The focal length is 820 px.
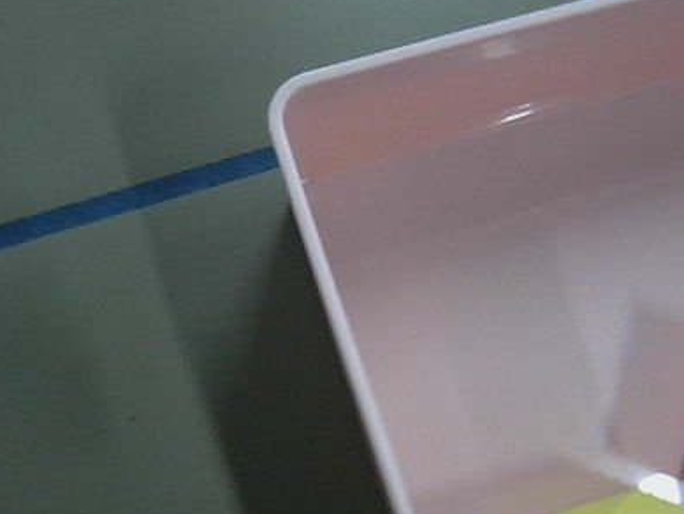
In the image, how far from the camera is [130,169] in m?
0.343

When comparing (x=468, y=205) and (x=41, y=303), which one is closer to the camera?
(x=41, y=303)

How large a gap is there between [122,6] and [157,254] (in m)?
0.110

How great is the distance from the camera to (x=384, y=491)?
0.334 metres

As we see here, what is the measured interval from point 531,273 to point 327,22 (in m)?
0.140

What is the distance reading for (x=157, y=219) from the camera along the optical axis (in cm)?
34.1

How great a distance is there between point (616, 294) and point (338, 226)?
12.1 cm

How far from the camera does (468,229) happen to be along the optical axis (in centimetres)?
35.3

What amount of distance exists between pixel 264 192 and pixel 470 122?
89mm

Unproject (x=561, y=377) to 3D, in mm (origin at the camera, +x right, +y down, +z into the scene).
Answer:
(92, 51, 349)

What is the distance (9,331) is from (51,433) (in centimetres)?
4.6

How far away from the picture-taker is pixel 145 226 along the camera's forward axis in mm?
340

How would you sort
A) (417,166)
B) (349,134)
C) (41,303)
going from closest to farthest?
(349,134) → (41,303) → (417,166)

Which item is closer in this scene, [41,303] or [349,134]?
[349,134]

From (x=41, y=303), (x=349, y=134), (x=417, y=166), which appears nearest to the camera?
(x=349, y=134)

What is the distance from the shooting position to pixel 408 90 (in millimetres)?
282

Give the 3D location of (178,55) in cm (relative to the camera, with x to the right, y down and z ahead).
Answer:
(-7.1, -8.7, 35.2)

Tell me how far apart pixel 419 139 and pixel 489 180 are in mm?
38

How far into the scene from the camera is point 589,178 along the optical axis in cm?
36.2

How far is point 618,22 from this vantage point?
0.921 ft

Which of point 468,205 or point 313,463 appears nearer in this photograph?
point 313,463

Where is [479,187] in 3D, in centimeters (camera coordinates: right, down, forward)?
(5.8, -2.9, 35.6)

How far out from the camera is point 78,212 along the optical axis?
1.111 ft
